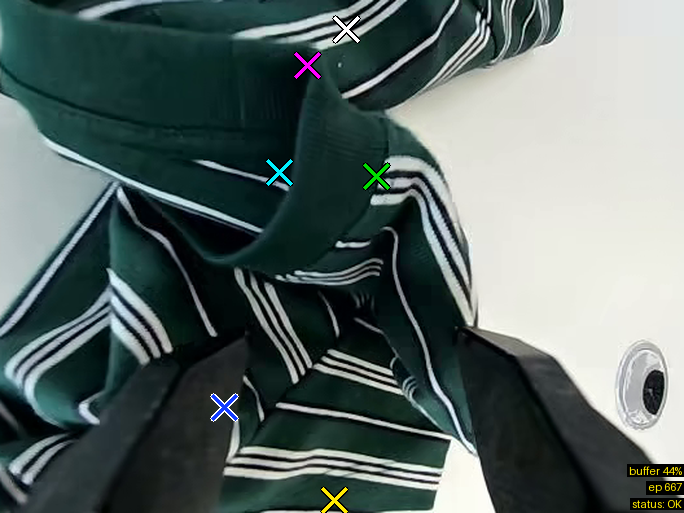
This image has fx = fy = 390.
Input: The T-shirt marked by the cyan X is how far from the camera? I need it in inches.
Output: roughly 3.5 inches
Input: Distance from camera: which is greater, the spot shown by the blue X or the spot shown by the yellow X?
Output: the spot shown by the yellow X
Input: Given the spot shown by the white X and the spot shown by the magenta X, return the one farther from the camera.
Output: the spot shown by the white X
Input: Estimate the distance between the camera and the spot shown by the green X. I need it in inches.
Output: roughly 3.5 inches
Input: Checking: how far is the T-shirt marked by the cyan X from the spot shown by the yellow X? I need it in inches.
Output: roughly 4.4 inches
